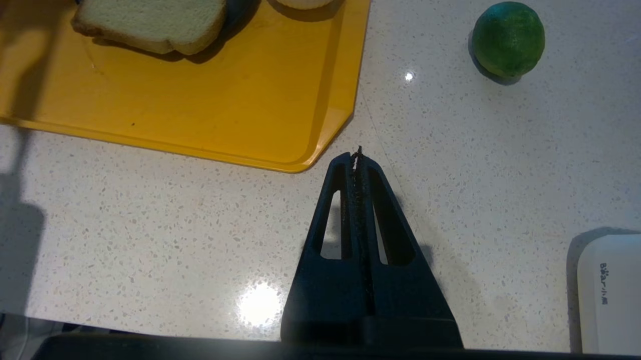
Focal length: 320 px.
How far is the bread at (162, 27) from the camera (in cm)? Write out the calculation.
True size ~ 14.3 cm
Edges: (72, 27), (221, 27)
Apparent size = 221 - 72 = 149 px
Depth = focal length * true size / apparent size = 320 * 14.3 / 149 = 30.7 cm
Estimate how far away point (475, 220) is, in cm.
30.8
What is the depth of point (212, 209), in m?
0.302
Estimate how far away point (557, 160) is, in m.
0.330
